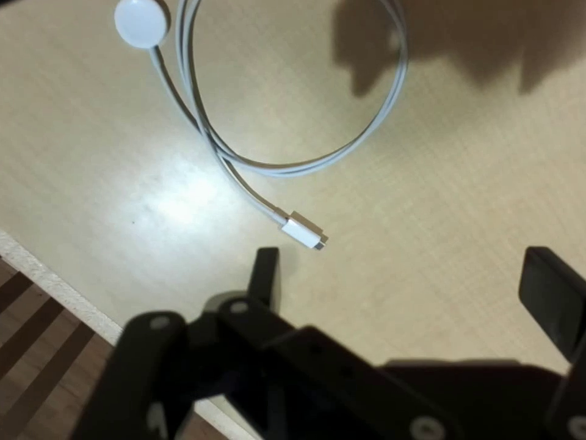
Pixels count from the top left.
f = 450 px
Query: What is the depth value of pixel (x=569, y=389) in centimeters? Tell me briefly.
Result: About 7.5 cm.
Query: What is the distance between the camera and pixel (x=401, y=150) in centimeters? Tell me briefly.
Result: It's roughly 28.1 cm from the lens.
Query: I'd like the distance from the camera to pixel (x=226, y=64). I need it in centimeters. Tell me briefly.
Result: Around 26.4 cm.
Query: How do pixel (x=575, y=337) and pixel (x=11, y=219) compare, which is closer to the camera? Tell me briefly.
Result: Pixel (x=575, y=337) is in front.
Query: What's the depth of pixel (x=453, y=93) in this frame in centimeters? Tell me briefly.
Result: I'd say 26.7 cm.
Query: How far from the camera would you say pixel (x=267, y=282) is in centimeters? Tell me briefly.
Result: Estimated at 13.0 cm.
